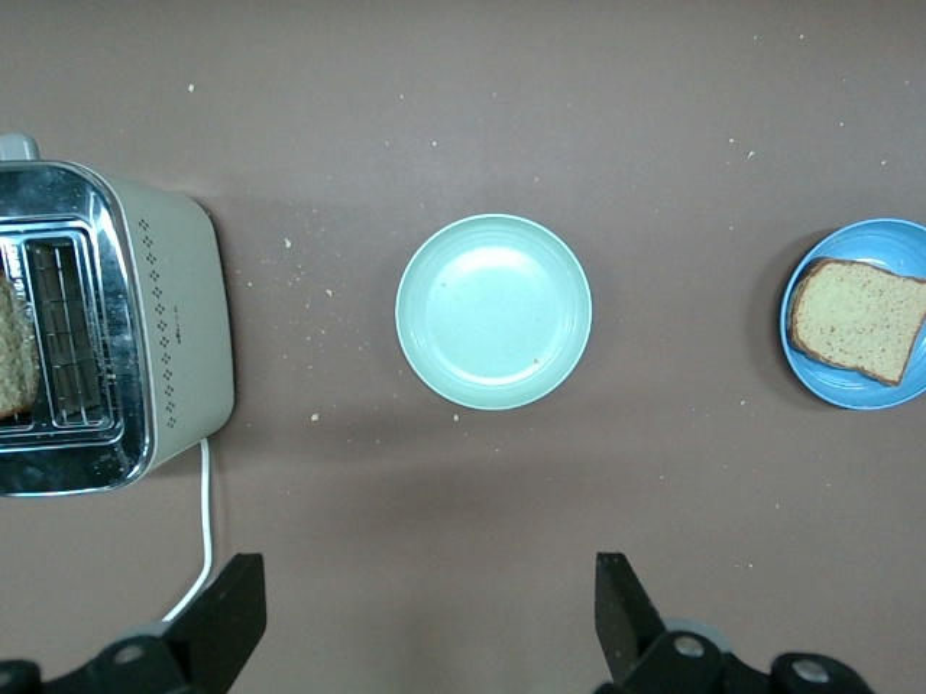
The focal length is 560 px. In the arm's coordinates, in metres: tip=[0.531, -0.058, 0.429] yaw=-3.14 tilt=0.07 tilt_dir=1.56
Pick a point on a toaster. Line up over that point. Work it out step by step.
Toaster: pixel (110, 259)
Going straight down, the gripper lands at: (458, 347)
Offset right in the image ≈ -0.244 m
Offset up in the image ≈ 0.094 m
Image right, in the arm's axes = (cos(yaw), sin(yaw)) = (cos(-3.14), sin(-3.14)) = (-1.000, -0.002)
Image up, in the arm's axes = (-sin(yaw), cos(yaw)) = (0.002, -1.000)
Move = offset right * image right + offset up * image up = -0.244 * (-1.000, -0.002) + 0.094 * (0.002, -1.000) = (0.244, -0.094) m
New position = tip + move = (0.531, -0.058) + (0.244, -0.094) = (0.775, -0.152) m
Distance to move = sqrt(0.244^2 + (-0.094)^2) = 0.261 m
Lined up before the move (within 0.02 m)? 0.261 >= 0.02, so no
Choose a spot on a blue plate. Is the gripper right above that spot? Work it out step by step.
Blue plate: pixel (494, 302)
Going straight down, the gripper lands at: (458, 347)
Offset right in the image ≈ 0.038 m
Offset up in the image ≈ 0.045 m
Image right, in the arm's axes = (cos(yaw), sin(yaw)) = (cos(-3.14), sin(-3.14)) = (-1.000, -0.002)
Image up, in the arm's axes = (-sin(yaw), cos(yaw)) = (0.002, -1.000)
Move = offset right * image right + offset up * image up = 0.038 * (-1.000, -0.002) + 0.045 * (0.002, -1.000) = (-0.038, -0.045) m
New position = tip + move = (0.531, -0.058) + (-0.038, -0.045) = (0.493, -0.103) m
Distance to move = sqrt((-0.038)^2 + (-0.045)^2) = 0.059 m
Lined up (within 0.02 m)? 0.059 >= 0.02, so no
